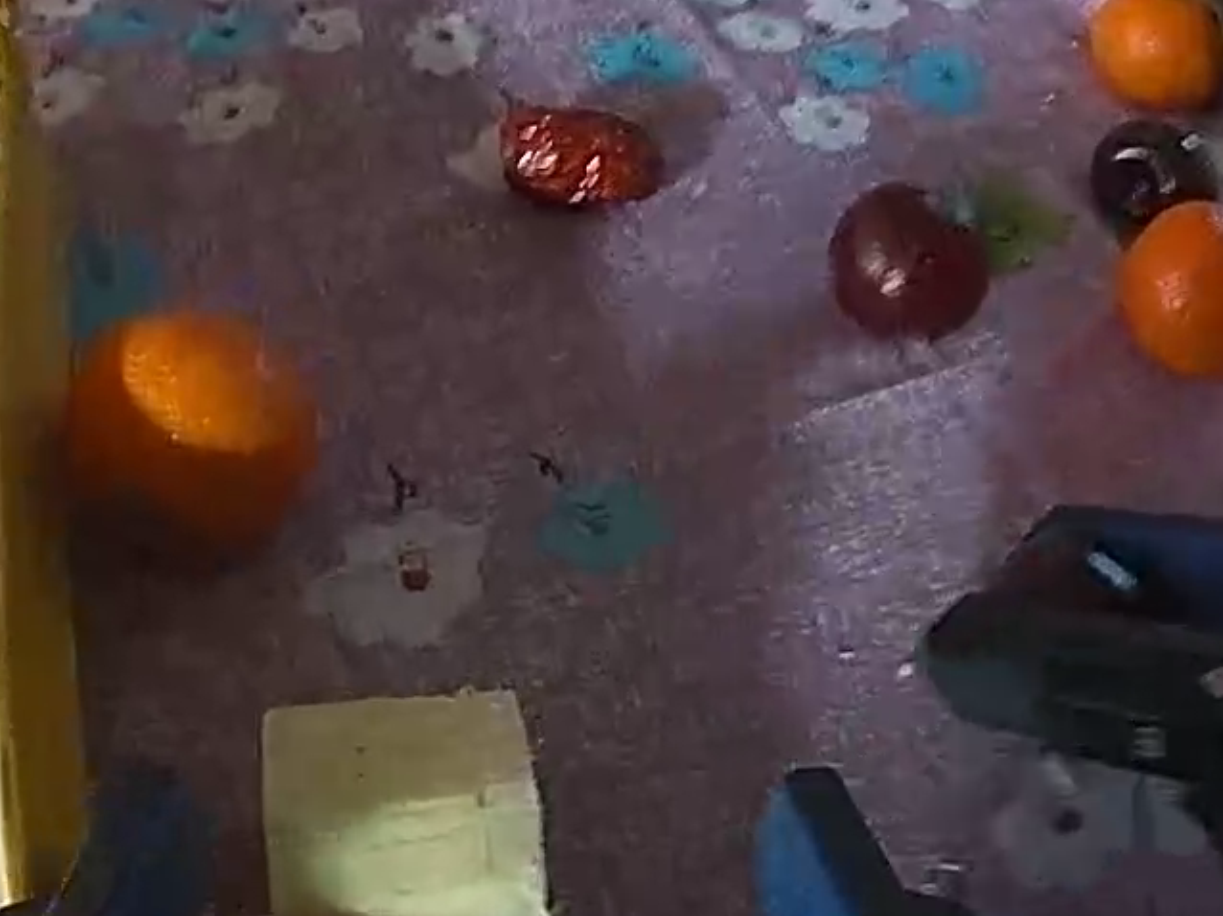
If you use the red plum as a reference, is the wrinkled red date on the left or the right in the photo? left
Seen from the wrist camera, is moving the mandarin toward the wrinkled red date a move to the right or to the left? right
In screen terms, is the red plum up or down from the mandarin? up
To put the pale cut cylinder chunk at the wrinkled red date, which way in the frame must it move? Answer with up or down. up
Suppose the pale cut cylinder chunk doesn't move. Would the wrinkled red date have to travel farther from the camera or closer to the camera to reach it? closer
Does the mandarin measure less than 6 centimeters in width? yep
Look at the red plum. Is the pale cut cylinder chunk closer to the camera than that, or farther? closer
